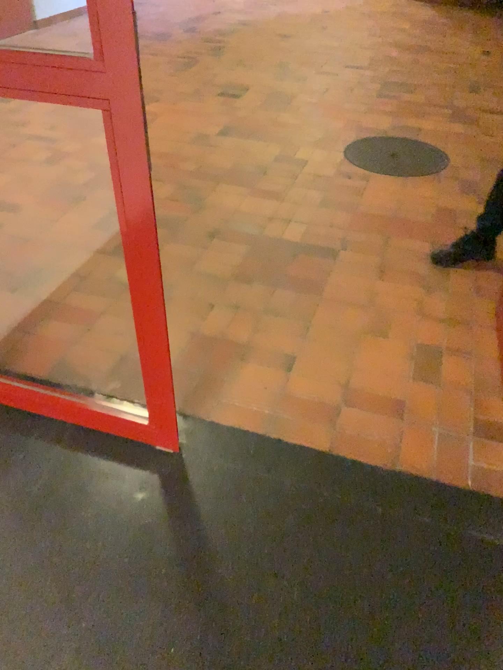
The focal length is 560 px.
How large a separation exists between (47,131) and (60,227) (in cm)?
38

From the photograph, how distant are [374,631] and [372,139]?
3347 mm

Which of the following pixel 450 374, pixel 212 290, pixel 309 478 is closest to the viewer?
pixel 309 478

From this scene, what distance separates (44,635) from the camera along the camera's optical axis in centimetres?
130

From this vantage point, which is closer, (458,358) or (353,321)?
(458,358)

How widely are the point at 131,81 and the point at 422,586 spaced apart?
1.32 meters

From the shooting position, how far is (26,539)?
148 centimetres

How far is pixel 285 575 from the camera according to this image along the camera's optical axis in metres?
1.41

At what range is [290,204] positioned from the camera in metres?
3.07

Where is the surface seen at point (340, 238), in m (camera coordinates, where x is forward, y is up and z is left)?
(2.78, 0.44, -0.45)

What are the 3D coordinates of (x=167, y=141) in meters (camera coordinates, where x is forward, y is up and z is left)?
(3.84, 1.28, 0.57)

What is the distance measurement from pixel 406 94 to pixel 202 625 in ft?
15.0

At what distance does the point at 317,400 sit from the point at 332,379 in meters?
0.12

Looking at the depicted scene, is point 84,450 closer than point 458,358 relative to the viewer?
Yes

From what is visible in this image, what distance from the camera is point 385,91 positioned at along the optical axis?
15.6ft

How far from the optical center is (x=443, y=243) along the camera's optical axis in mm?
2773

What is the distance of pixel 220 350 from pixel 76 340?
547 mm

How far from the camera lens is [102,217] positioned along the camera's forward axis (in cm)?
266

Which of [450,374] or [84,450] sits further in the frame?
[450,374]

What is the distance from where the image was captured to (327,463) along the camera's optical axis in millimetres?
1688

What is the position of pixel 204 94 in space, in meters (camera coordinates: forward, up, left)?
(4.76, 1.98, 0.39)

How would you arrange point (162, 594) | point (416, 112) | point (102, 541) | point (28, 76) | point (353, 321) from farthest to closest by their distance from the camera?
point (416, 112)
point (353, 321)
point (102, 541)
point (162, 594)
point (28, 76)

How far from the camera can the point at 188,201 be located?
3084 millimetres
